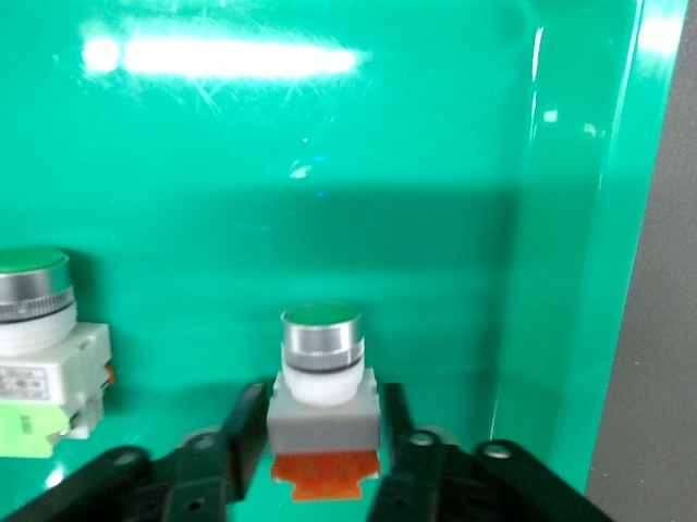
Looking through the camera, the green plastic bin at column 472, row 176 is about 14 centimeters away.
